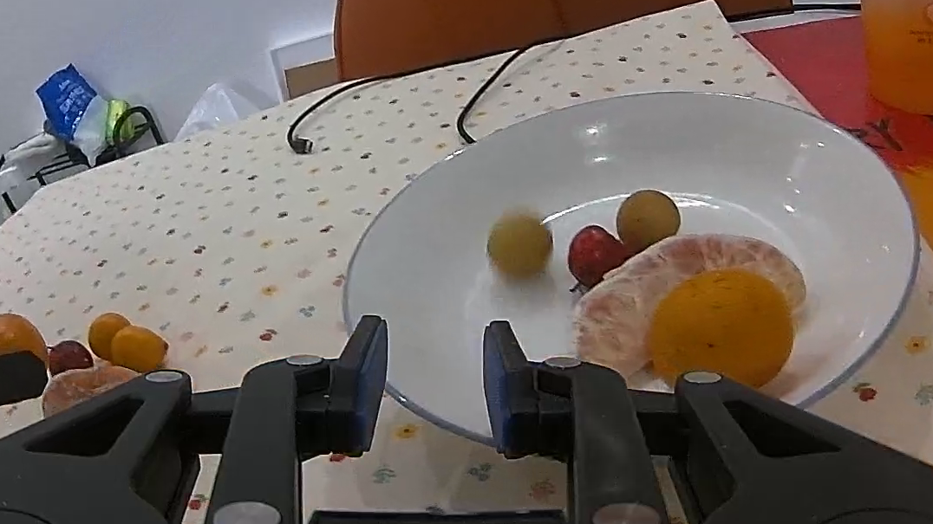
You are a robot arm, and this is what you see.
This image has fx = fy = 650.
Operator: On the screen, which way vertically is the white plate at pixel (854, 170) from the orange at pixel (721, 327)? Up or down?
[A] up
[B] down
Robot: [A]
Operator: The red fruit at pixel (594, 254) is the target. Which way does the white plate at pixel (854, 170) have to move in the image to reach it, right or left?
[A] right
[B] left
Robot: [B]
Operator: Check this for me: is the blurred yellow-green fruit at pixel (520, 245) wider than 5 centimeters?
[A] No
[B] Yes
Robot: [A]
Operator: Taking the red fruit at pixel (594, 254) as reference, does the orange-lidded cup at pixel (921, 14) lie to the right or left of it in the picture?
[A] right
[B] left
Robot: [A]
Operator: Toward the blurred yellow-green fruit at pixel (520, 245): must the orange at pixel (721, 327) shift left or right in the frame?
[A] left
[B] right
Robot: [A]
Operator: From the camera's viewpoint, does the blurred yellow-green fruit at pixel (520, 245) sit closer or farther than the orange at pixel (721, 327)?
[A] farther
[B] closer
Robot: [A]
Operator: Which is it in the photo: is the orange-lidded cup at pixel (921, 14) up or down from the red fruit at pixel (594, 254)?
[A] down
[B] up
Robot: [B]
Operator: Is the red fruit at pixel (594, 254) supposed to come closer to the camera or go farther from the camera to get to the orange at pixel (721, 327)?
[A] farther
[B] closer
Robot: [B]
